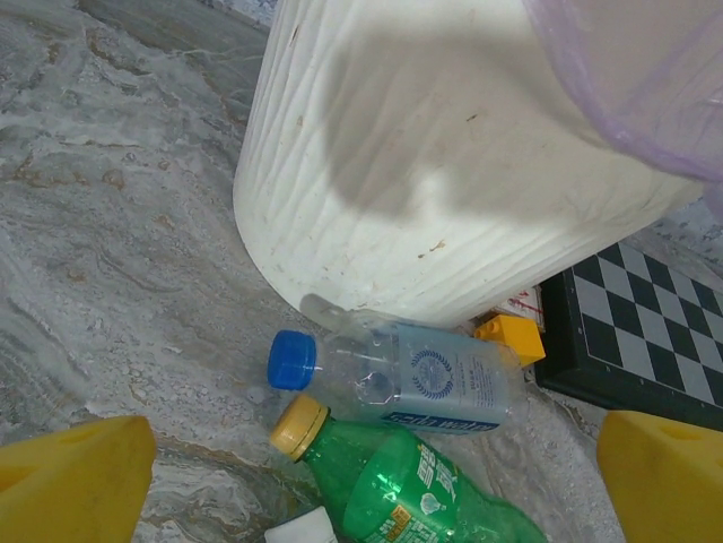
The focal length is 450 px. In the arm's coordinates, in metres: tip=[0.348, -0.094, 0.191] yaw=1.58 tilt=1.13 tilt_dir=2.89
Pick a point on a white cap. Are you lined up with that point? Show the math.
White cap: pixel (312, 526)
Where the gripper would land if lowered straight down: (209, 520)
Gap right in the image ~ 0.038 m
Gap up in the image ~ -0.003 m
Image right, in the arm's axes = (cos(yaw), sin(yaw)) = (cos(1.58), sin(1.58)) = (-0.009, 1.000)
Image up, in the arm's axes = (-sin(yaw), cos(yaw)) = (-1.000, -0.009)
Move = gap right * image right + gap up * image up = 0.038 * (-0.009, 1.000) + (-0.003) * (-1.000, -0.009) = (0.003, 0.038) m
New position = tip + move = (0.348, -0.094) + (0.003, 0.038) = (0.351, -0.056) m
Length of the move = sqrt(0.003**2 + 0.038**2) = 0.038 m
Lined up (within 0.02 m)? 0.038 >= 0.02, so no
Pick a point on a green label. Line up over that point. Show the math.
Green label: pixel (423, 517)
Where the gripper would land if lowered straight down: (209, 520)
Gap right in the image ~ 0.086 m
Gap up in the image ~ 0.001 m
Image right, in the arm's axes = (cos(yaw), sin(yaw)) = (cos(1.58), sin(1.58)) = (-0.009, 1.000)
Image up, in the arm's axes = (-sin(yaw), cos(yaw)) = (-1.000, -0.009)
Move = gap right * image right + gap up * image up = 0.086 * (-0.009, 1.000) + 0.001 * (-1.000, -0.009) = (-0.002, 0.086) m
New position = tip + move = (0.348, -0.094) + (-0.002, 0.086) = (0.346, -0.008) m
Length of the move = sqrt((-0.002)**2 + 0.086**2) = 0.086 m
Lined up already (within 0.02 m)? 0.086 >= 0.02, so no
